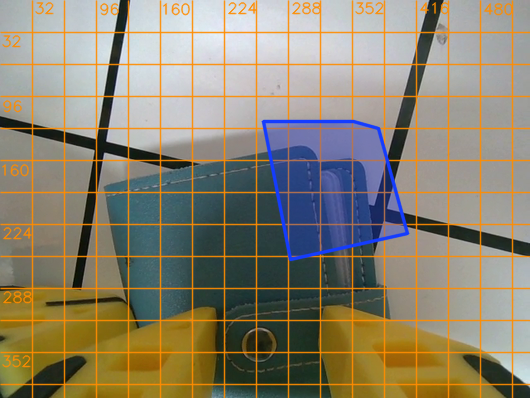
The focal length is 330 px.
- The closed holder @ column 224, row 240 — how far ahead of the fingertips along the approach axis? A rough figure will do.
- About 10 millimetres
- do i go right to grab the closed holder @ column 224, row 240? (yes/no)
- No
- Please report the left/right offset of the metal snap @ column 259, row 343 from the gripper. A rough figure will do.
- 4 millimetres left
